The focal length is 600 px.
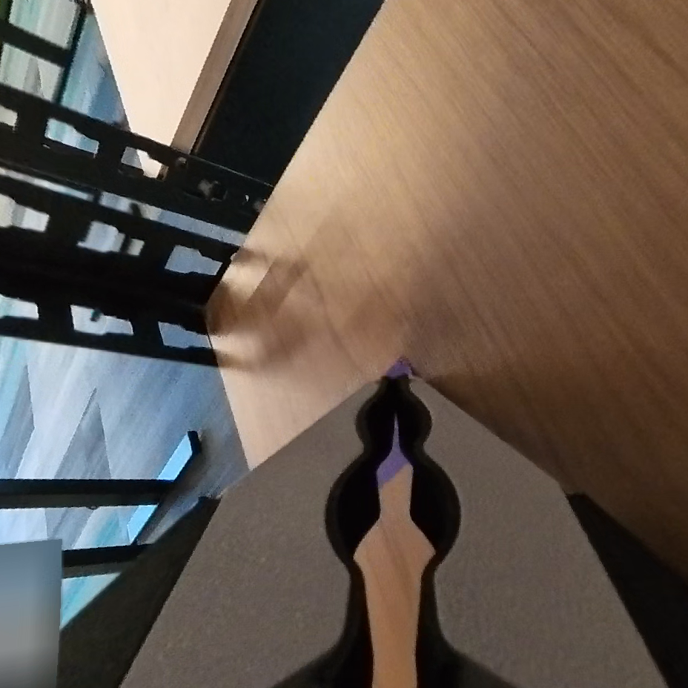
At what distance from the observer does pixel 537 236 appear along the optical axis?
0.132 metres

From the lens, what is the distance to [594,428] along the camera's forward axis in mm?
113

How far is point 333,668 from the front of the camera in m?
0.065

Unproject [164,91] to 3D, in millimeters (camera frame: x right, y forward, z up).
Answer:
(-82, 317, 115)

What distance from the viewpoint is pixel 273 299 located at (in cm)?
21.4

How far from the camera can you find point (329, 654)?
0.218 feet

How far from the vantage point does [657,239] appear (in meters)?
0.110

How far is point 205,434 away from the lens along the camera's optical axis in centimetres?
172.6

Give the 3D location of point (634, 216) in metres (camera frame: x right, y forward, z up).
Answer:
(0.056, 0.115, 0.023)

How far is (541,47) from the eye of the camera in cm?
14.0

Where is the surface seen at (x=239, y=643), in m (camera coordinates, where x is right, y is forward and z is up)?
(-0.012, 0.069, -0.037)

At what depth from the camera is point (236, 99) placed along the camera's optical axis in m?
0.295
